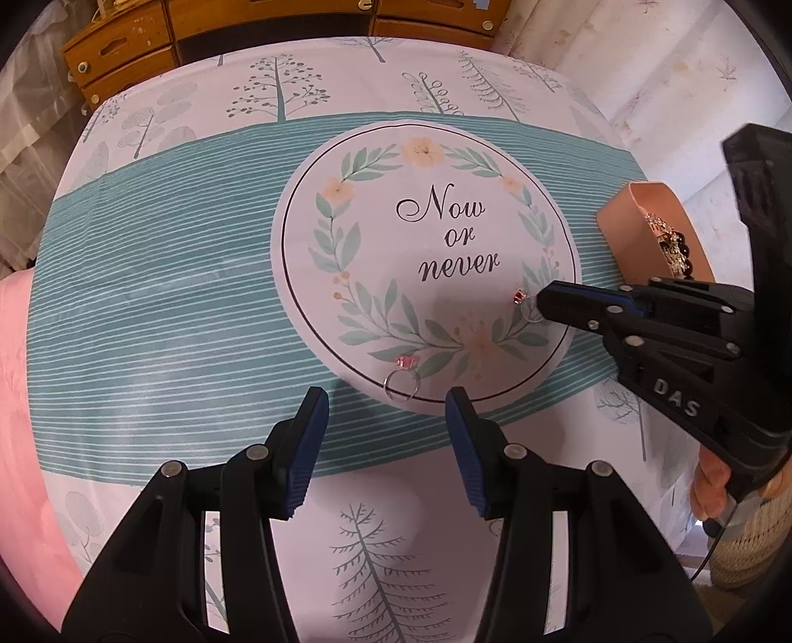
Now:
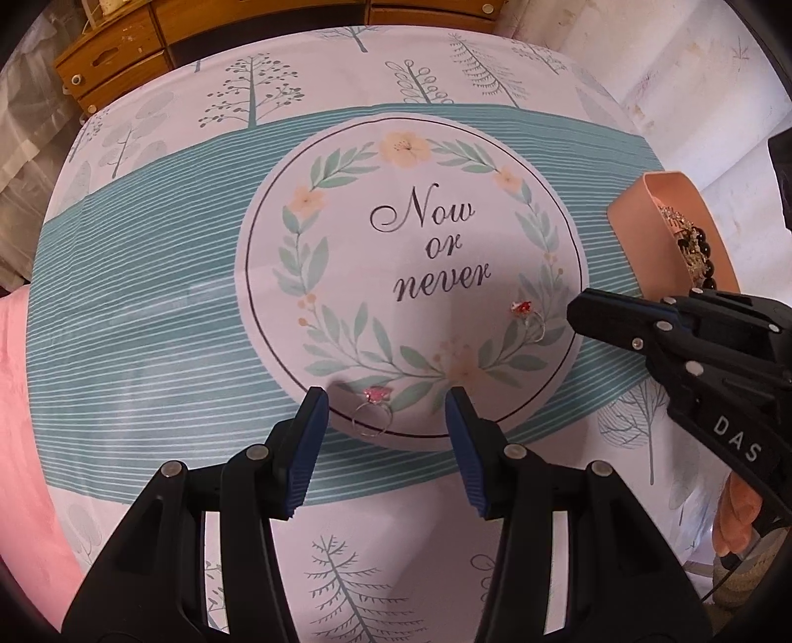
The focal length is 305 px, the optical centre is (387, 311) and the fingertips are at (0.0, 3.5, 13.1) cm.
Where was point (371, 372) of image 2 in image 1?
[400, 342]
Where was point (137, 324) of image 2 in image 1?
[162, 297]
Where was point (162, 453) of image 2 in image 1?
[182, 427]
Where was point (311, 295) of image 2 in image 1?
[345, 272]
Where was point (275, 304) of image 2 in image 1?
[311, 279]
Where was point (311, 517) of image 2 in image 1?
[340, 484]
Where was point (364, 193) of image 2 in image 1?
[389, 187]
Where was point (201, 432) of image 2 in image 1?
[228, 402]
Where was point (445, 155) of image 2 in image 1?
[458, 160]
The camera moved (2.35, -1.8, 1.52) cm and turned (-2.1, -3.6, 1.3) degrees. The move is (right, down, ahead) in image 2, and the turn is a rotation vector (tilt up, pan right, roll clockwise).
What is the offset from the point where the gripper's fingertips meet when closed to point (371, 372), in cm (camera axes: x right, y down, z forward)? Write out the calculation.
Match in image 1: (400, 342)
Lens distortion: small
Corrected for the turn = (400, 342) rotated by (2.1, 3.6, -1.3) degrees = (420, 330)
Disparity in x = 420 − 371 = 49 px
Pixels from centre = 420 − 387 = 33 px
Depth = (focal length × move right − pixels from centre × move ahead) ÷ disparity = (305 × 2.35 − 33 × 1.52) ÷ 49 = (716.75 − 50.16) ÷ 49 = 666.59 ÷ 49 = 13.6 cm
Right of the camera = (x − centre x) × depth ÷ focal length = (371 − 387) × 13.6 ÷ 305 = -0.7 cm
Down from the camera = (y − centre y) × depth ÷ focal length = (372 − 311) × 13.6 ÷ 305 = 2.7 cm
Offset = (right, down, depth) − fingertips = (-0.7, 2.7, 13.6) − (0.0, 3.5, 13.1) = (-0.7, -0.8, 0.5) cm
Is that point where the fingertips would close? maybe
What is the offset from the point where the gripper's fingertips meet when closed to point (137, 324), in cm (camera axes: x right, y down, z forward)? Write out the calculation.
Match in image 1: (162, 297)
Lens distortion: too large to triangulate
Depth ≈ 12.8 cm
Right of the camera ≈ -14.1 cm
Down from the camera ≈ 0.8 cm
Offset = (right, down, depth) − fingertips = (-14.1, 0.8, 12.8) − (0.0, 3.5, 13.1) = (-14.1, -2.7, -0.3) cm
Is that point where the fingertips would close? no
